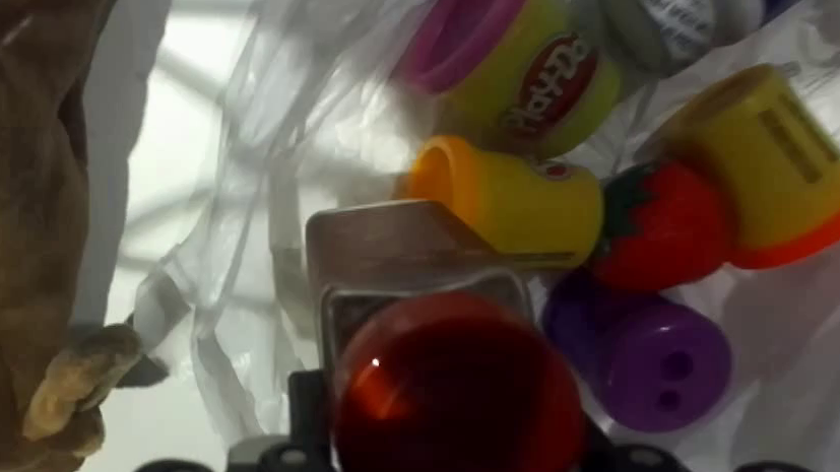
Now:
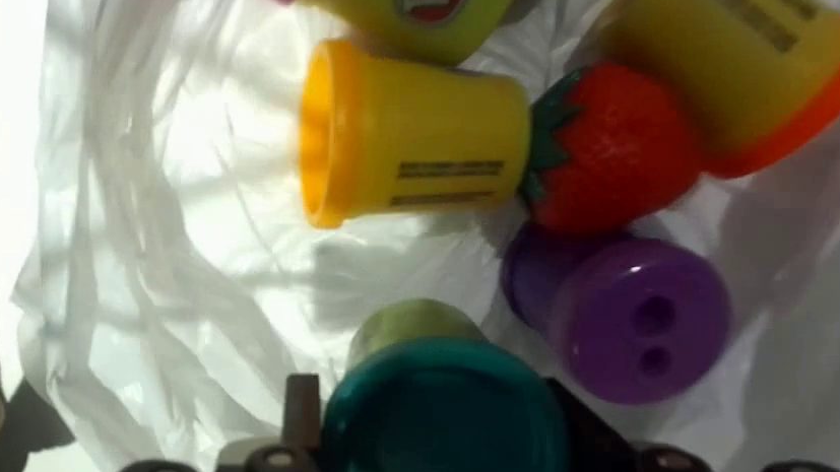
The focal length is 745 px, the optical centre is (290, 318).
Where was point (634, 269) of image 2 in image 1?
[664, 328]
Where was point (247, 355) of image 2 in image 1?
hidden
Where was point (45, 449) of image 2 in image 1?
[127, 387]
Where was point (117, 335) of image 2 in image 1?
[245, 312]
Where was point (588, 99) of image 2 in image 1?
[659, 189]
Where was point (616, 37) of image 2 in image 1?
[684, 143]
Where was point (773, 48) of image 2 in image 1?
[802, 179]
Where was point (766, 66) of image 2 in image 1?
[796, 192]
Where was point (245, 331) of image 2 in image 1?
hidden
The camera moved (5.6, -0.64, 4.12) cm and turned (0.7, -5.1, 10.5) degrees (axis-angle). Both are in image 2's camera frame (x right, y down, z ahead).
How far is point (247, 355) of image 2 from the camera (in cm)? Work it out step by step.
In image 1: hidden, so can't triangulate
Estimated depth ≈ 24.3 cm
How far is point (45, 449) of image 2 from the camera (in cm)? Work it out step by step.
In image 1: (127, 387)
Lens distortion: small
Without the rotation = (127, 387) rotated by (-0.7, 5.1, -10.5) degrees = (211, 417)
Disparity in x = 211 − 45 = 166 px
Pixels from centre = 211 − 290 = -79 px
Depth = (focal length × move right − pixels from centre × move ahead) ÷ disparity = (745 × 5.6 − (-79) × 4.12) ÷ 166 = (4172 − (-325.48)) ÷ 166 = 4497.48 ÷ 166 = 27.1 cm
